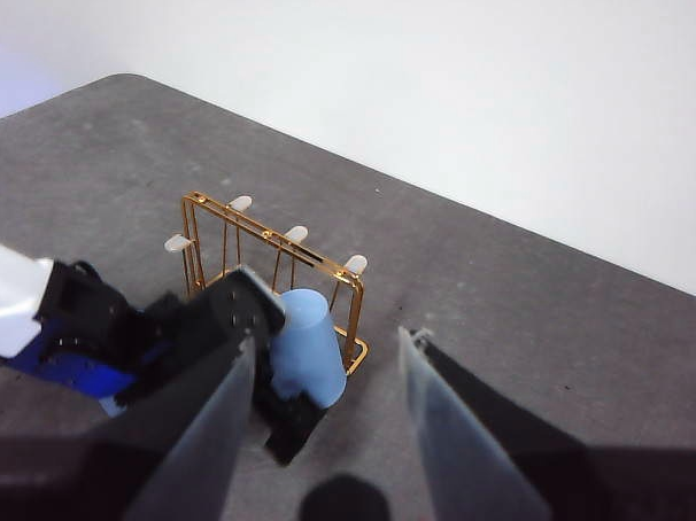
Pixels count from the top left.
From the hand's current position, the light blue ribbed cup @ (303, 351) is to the left.
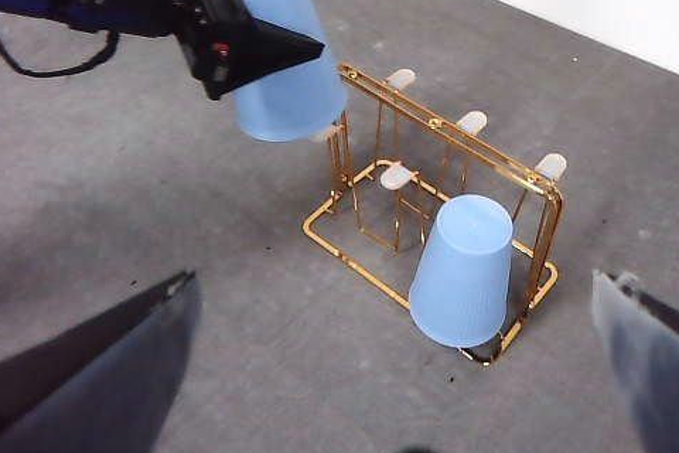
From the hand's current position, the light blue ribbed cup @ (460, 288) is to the right.
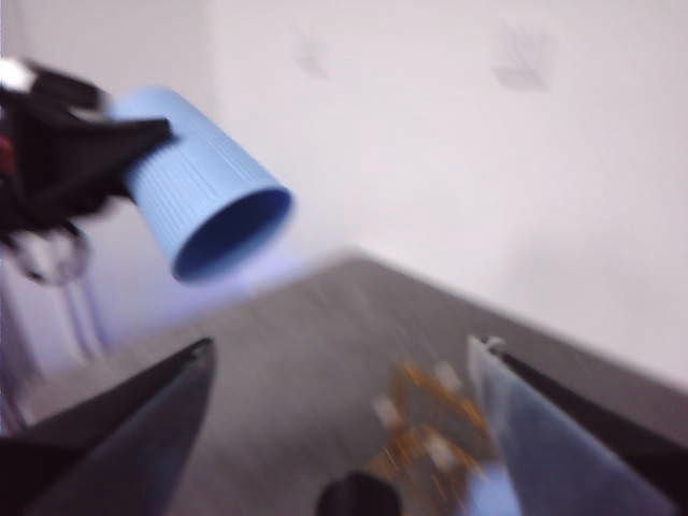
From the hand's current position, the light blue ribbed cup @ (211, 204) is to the left.
